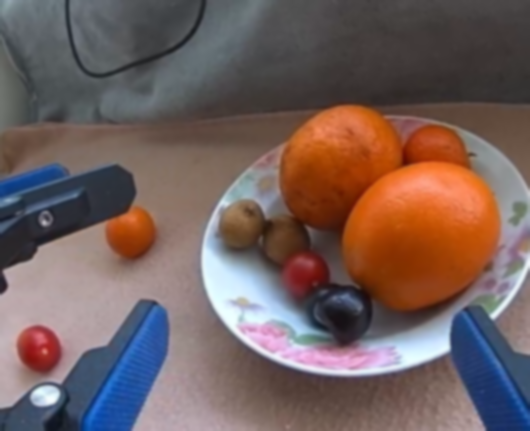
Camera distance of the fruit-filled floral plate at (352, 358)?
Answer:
approx. 173 millimetres
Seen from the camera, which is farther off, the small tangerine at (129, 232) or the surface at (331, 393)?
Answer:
the small tangerine at (129, 232)
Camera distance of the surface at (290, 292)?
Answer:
approx. 224 millimetres
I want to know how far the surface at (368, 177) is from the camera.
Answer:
approx. 211 millimetres
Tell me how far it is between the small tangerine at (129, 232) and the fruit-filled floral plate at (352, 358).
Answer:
approx. 183 millimetres
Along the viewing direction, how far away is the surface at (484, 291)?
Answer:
approx. 174 millimetres
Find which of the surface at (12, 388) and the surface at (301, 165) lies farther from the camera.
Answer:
the surface at (12, 388)
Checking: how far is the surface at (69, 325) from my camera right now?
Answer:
approx. 278 millimetres
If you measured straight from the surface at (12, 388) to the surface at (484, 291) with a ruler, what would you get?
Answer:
approx. 297 millimetres
